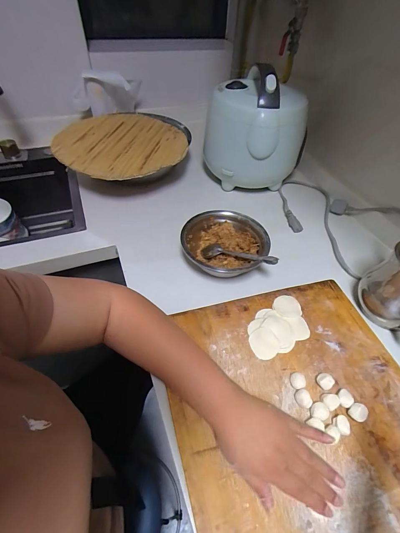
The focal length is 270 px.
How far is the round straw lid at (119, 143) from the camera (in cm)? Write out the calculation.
Edges: (50, 147), (188, 147)
Actual span ≈ 35.9 cm
Apparent span = 188 - 50 = 138 px
Distance from the camera = focal length × actual span / apparent span = 270 × 35.9 / 138 = 70.2 cm
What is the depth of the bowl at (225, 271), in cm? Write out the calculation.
Edges: (180, 244), (270, 244)
Actual span ≈ 18.5 cm
Apparent span = 270 - 180 = 90 px
Distance from the camera = focal length × actual span / apparent span = 270 × 18.5 / 90 = 55.5 cm
